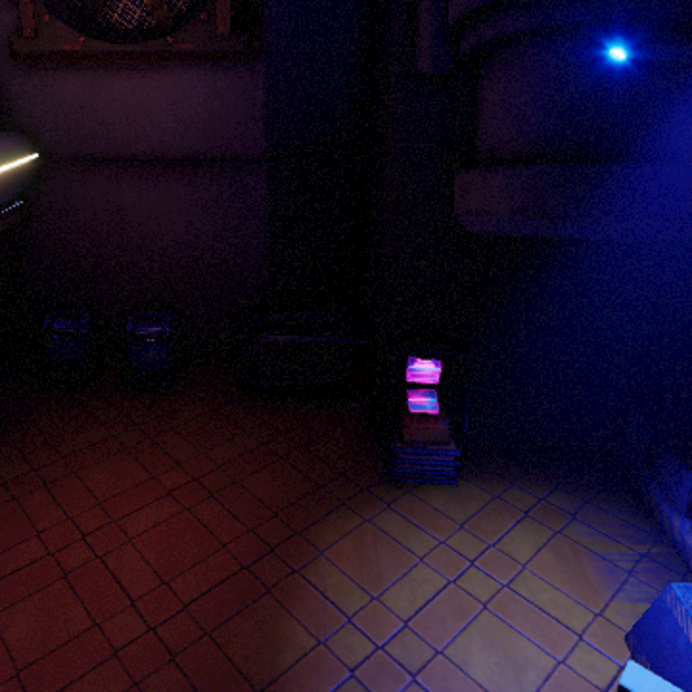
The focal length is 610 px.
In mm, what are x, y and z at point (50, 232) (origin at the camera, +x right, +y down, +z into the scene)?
(-5930, -2259, 11379)

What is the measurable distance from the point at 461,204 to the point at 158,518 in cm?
577

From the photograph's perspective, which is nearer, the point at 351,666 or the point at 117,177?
the point at 351,666

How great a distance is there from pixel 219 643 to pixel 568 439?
621 cm

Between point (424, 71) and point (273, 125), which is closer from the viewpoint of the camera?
point (424, 71)

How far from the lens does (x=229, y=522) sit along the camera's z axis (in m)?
8.65

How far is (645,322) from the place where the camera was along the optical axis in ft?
32.4

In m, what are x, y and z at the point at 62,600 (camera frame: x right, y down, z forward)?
(-3.37, 2.94, 7.30)

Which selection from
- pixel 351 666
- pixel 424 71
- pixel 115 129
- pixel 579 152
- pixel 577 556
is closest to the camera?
pixel 579 152

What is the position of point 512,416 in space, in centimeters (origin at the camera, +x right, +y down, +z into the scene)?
(251, 101, 1038)

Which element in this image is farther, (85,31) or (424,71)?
(85,31)

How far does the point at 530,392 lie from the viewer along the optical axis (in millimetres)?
10227

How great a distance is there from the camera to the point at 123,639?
22.9 feet

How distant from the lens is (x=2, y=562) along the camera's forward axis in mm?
7672

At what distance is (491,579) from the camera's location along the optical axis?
8263 millimetres

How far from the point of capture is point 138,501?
883cm

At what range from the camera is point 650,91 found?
600 cm

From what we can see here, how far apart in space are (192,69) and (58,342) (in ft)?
18.8

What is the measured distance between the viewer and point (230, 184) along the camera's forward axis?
11.1m

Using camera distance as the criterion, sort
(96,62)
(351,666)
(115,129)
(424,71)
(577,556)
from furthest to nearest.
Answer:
1. (115,129)
2. (96,62)
3. (577,556)
4. (424,71)
5. (351,666)

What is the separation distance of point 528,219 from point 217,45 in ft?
19.5

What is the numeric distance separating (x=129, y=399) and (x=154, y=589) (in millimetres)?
4315

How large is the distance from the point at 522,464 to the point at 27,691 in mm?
7263
